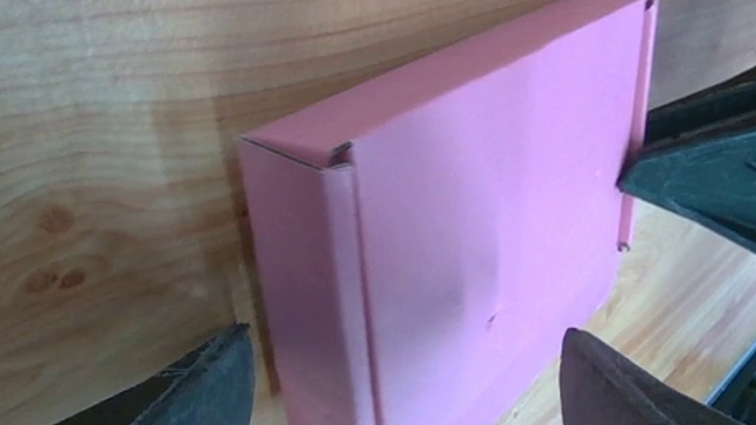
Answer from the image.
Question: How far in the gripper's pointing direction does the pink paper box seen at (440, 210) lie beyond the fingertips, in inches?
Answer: Still 0.7 in.

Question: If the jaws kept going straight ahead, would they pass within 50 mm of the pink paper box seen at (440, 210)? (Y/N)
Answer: Y.

